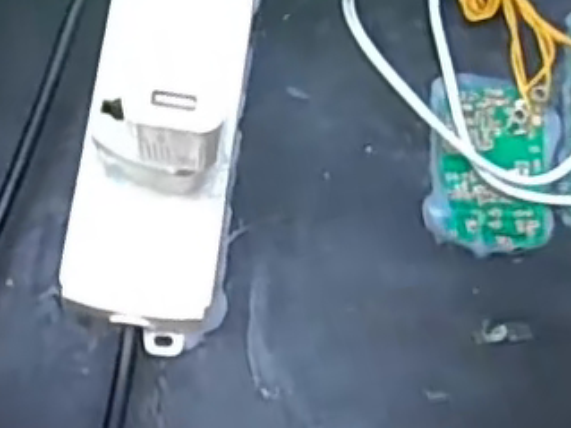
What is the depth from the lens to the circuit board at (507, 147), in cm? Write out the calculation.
Edge pixels: (486, 76), (486, 257)
Actual span parallel to the image plane ≈ 6.7 cm
Apparent span = 257 − 76 = 181 px
Focal length ≈ 1000 px
Distance = focal length × actual span / apparent span = 1000 × 6.7 / 181 = 37.0 cm
